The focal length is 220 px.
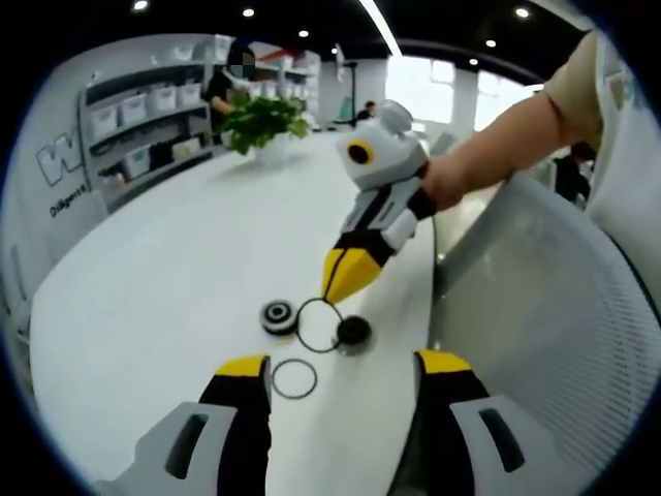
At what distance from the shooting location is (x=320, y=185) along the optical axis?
57.3 cm

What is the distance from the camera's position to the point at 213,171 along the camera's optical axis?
82.4cm

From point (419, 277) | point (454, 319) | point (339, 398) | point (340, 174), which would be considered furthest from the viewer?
point (340, 174)

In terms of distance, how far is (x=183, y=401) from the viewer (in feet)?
0.469

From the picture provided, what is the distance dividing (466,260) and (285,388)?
0.272m

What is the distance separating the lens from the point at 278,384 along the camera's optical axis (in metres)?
0.177

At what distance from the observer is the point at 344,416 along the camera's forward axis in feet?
0.503

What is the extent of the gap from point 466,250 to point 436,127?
4899 mm

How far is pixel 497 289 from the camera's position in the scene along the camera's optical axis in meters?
0.201

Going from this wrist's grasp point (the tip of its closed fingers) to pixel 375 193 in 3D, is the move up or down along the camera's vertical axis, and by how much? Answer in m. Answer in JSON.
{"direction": "up", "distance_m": 0.120}

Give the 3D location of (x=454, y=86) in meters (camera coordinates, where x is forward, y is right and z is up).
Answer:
(3.173, 2.496, 3.584)

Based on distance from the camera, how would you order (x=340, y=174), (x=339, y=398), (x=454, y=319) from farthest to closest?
(x=340, y=174)
(x=454, y=319)
(x=339, y=398)

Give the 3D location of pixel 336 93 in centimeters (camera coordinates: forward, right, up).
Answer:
(383.6, -4.2, 346.4)

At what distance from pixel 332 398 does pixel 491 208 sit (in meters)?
0.287

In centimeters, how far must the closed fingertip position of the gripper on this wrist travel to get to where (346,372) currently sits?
9.3

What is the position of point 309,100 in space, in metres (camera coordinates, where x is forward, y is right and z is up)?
(3.325, -0.531, 2.828)

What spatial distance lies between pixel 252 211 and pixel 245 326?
30.4 centimetres

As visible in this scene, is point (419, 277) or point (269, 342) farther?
point (419, 277)

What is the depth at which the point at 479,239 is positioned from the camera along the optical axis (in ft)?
0.821

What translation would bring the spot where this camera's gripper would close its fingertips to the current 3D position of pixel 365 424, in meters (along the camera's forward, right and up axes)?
(0.032, 0.020, -0.088)

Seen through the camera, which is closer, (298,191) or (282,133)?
(298,191)

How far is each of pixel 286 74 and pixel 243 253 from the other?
3.740 meters

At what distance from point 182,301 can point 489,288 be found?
0.404 metres

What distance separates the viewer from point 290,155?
36.31 inches

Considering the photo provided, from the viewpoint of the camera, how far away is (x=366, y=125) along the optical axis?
173 millimetres

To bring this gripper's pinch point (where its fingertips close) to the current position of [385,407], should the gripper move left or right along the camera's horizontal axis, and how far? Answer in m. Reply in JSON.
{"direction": "right", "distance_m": 0.039}

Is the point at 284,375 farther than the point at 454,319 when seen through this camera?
No
